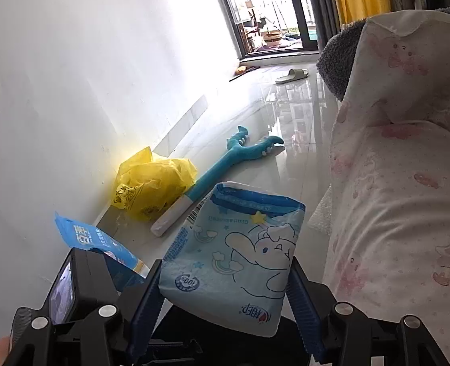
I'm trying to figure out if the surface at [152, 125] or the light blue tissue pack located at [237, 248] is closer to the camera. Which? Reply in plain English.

The surface at [152, 125] and the light blue tissue pack located at [237, 248] differ in depth, and the closer of them is the light blue tissue pack located at [237, 248].

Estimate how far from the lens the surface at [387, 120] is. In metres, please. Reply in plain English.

Along the camera's viewing axis, the surface at [387, 120] is 0.259 metres out.

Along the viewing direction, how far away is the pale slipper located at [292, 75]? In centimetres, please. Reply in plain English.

The estimated depth of the pale slipper located at [292, 75] from the camera is 155.1 centimetres.

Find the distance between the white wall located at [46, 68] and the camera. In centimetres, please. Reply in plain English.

The range from the camera to the white wall located at [46, 68] is 61.8 centimetres.

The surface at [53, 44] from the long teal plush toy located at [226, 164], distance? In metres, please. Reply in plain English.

Straight-line distance, the surface at [53, 44] to the long teal plush toy located at [226, 164]: 0.846 metres.

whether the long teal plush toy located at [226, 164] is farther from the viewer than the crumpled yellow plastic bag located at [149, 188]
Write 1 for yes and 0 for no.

1

